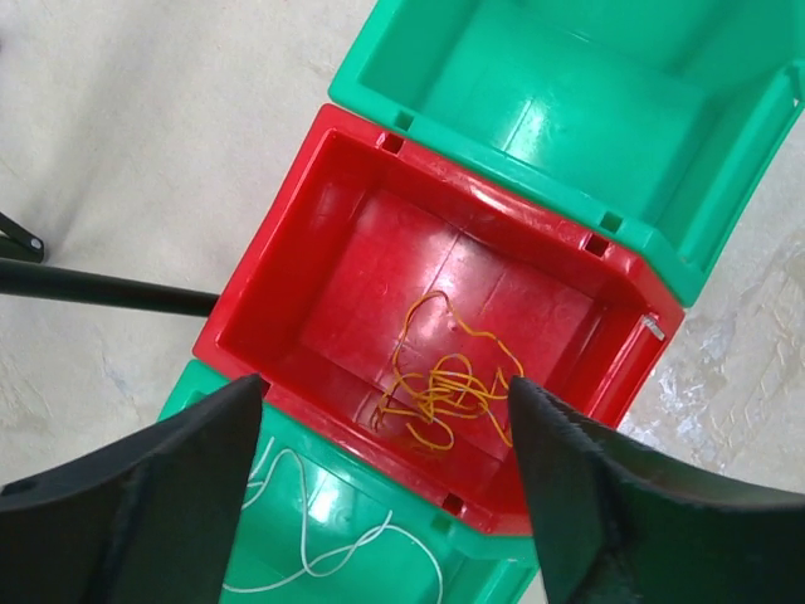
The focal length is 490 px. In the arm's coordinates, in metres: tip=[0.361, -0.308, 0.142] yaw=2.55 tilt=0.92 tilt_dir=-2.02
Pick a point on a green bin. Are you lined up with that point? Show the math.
Green bin: at (365, 566)
Spot straight below the gripper: (432, 366)
Gap right in the picture ≈ -0.038 m
Gap up in the picture ≈ -0.111 m
Picture right, in the arm's axes = (cos(yaw), sin(yaw)) = (cos(2.55), sin(2.55)) = (-0.830, 0.558)
Picture up, in the arm's axes = (-sin(yaw), cos(yaw)) = (-0.558, -0.830)
Move = gap right · picture right + gap up · picture up = -0.038 · (-0.830, 0.558) + (-0.111) · (-0.558, -0.830) = (0.093, 0.071) m
New position = tip + move = (0.361, -0.308) + (0.093, 0.071) = (0.454, -0.237) m
Length of the move = √(0.093² + 0.071²) = 0.117 m
Lined up (within 0.02 m)? 0.117 ≥ 0.02, so no
